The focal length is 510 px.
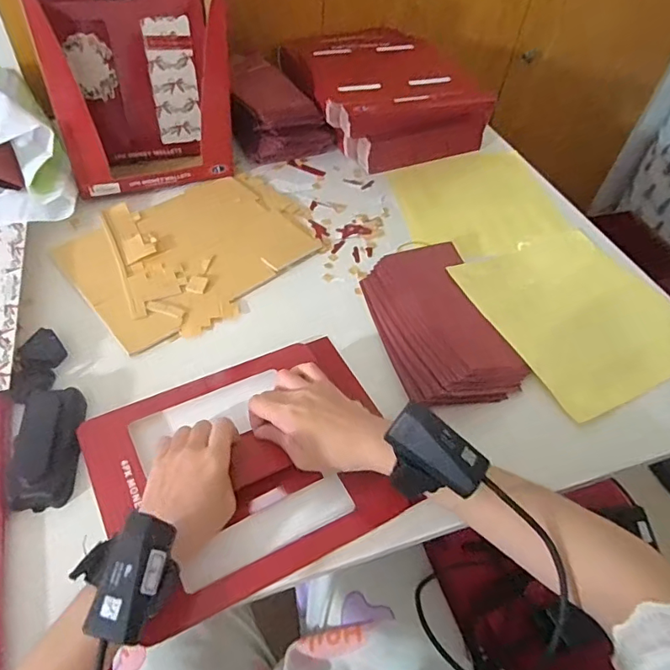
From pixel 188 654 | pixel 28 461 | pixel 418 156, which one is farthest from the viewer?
pixel 418 156

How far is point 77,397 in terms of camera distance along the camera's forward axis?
0.450 meters

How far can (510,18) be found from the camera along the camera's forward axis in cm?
98.4

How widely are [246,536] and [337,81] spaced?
24.57 inches

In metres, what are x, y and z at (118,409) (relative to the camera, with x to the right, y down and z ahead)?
(-0.203, 0.070, 0.455)

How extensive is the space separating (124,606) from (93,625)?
0.068 feet

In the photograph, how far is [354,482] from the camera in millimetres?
423

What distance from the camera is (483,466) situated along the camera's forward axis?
0.358 m

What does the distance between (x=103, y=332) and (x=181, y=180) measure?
260 mm

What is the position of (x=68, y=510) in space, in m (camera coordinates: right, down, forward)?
(-0.224, 0.147, 0.404)

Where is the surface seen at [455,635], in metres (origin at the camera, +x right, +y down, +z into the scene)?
(0.122, 0.312, 0.529)

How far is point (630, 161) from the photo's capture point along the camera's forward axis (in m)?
1.365

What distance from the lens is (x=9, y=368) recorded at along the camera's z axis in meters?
0.444

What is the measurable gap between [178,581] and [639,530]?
61.8 cm

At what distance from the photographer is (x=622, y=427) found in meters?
0.541

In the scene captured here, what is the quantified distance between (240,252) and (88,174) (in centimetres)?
21.6

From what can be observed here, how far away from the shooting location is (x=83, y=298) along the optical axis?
1.746 feet

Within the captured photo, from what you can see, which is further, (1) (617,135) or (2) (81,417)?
(1) (617,135)

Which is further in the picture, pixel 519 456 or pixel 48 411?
pixel 519 456

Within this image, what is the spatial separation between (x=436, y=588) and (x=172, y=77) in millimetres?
699

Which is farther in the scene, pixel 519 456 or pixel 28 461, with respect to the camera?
pixel 519 456

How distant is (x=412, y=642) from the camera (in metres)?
0.488

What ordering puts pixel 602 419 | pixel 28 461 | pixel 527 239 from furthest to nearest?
pixel 527 239, pixel 602 419, pixel 28 461
